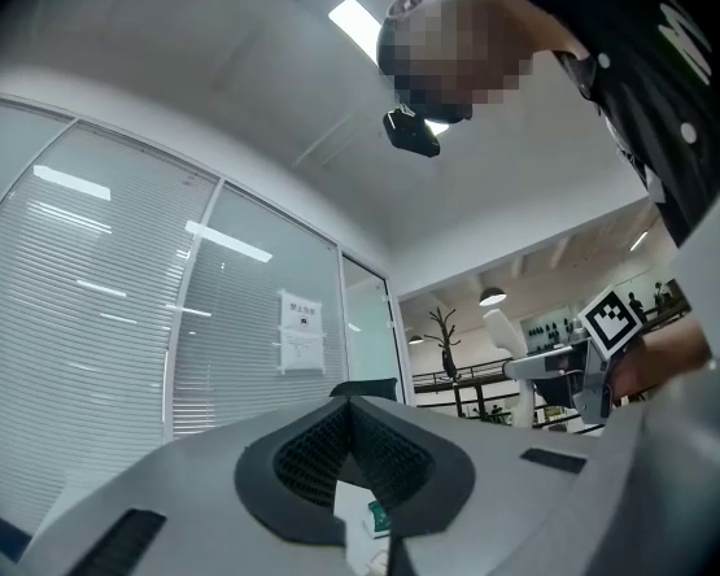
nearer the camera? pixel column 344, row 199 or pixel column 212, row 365 pixel column 212, row 365
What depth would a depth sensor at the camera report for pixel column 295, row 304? 114 centimetres
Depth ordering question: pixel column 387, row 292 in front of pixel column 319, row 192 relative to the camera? no
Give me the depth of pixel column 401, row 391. 187 centimetres
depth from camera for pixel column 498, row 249 189 centimetres
